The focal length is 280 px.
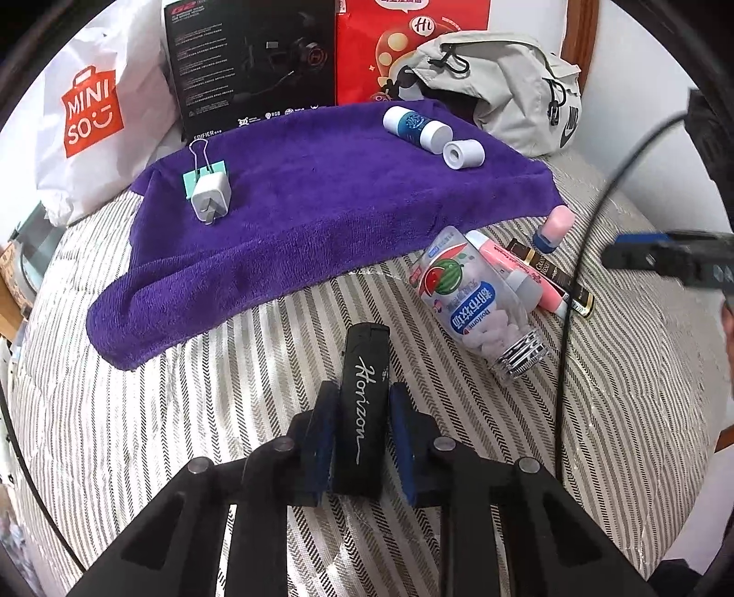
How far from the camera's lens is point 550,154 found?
1.052ft

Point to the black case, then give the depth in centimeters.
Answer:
(363,404), 11.3 centimeters

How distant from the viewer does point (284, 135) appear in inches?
9.71

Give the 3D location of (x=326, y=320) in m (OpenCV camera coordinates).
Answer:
(-0.019, 0.001, 0.148)

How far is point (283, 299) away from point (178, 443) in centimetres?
9.8

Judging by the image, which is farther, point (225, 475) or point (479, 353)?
point (479, 353)

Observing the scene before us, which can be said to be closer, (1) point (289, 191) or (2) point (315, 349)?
(2) point (315, 349)

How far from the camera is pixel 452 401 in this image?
126 mm

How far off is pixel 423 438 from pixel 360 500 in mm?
46

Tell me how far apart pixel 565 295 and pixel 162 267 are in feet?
0.81

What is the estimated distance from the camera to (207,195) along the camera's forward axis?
0.556 feet

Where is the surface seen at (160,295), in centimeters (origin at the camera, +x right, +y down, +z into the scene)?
(-9.8, -1.1, 11.0)

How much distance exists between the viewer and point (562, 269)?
17.8 centimetres

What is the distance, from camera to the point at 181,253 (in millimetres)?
161

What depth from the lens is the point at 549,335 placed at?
0.14m

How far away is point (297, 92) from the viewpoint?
0.902 feet

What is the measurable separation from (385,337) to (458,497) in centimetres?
8.3

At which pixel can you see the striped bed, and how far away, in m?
(230, 395), 0.124 m

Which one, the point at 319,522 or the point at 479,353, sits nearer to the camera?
the point at 319,522
